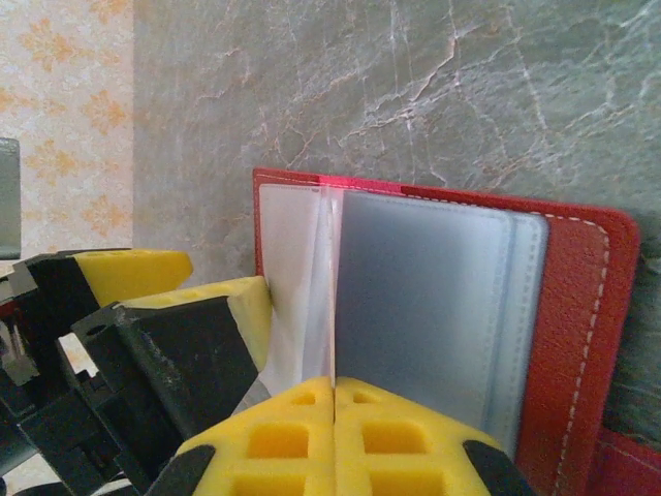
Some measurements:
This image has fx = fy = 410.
Roughly how much farther back than the spot at pixel (438, 98) is the spot at pixel (124, 411)?

2.4 centimetres, approximately.

The spot at pixel (305, 200) is it farther from camera than the spot at pixel (410, 445)? Answer yes or no.

yes

Judging from the image, how far is the spot at pixel (410, 445) from the spot at pixel (438, 98)?

Roughly 8.5 centimetres in a straight line.

